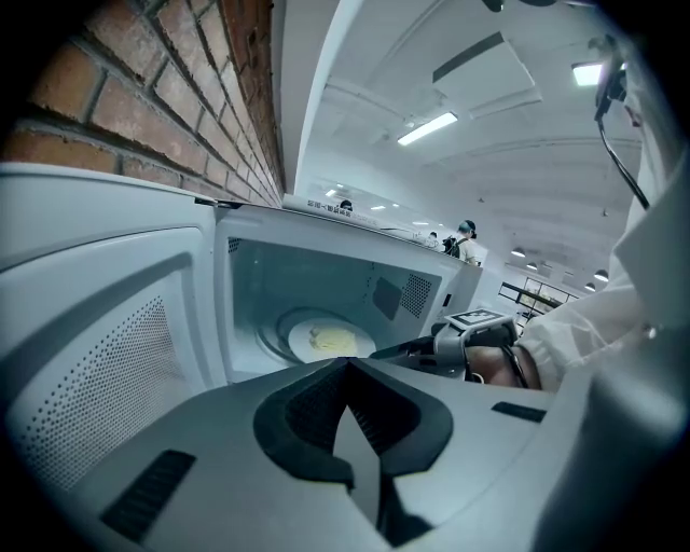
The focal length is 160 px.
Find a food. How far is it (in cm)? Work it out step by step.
Location: (339, 342)
Edges: (309, 339), (355, 342)
Apparent size = √((355 − 309)² + (342 − 339)²) = 46 px
Physical size ≈ 8.5 cm
Distance from the camera = focal length × physical size / apparent size = 160 × 8.5 / 46 = 29.6 cm
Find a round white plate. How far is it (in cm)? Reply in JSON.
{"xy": [300, 349], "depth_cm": 24.4}
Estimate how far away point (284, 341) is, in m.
0.264
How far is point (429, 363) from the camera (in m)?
0.154
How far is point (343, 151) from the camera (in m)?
2.829
